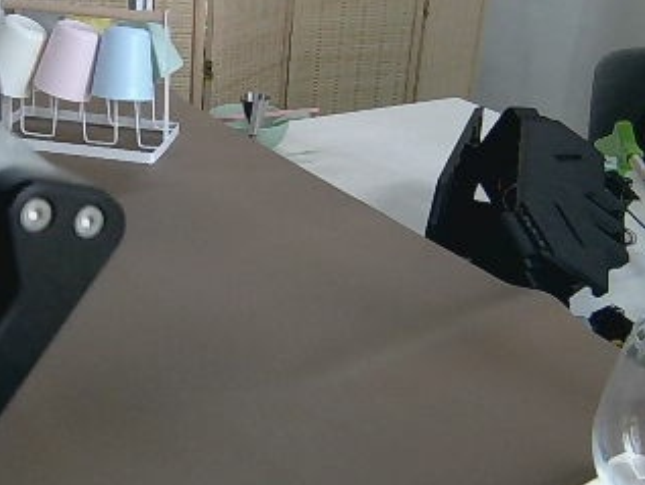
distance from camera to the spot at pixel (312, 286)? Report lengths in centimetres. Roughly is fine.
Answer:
Depth: 90 cm.
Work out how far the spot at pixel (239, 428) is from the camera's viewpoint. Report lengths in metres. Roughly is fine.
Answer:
The camera is 0.69 m from the spot at pixel (239, 428).
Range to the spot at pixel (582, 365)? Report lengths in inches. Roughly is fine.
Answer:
Looks like 32 in.
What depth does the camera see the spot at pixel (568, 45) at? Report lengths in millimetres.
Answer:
Roughly 3142 mm.
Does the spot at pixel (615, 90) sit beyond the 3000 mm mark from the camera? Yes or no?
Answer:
no
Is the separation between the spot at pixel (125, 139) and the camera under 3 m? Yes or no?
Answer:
yes
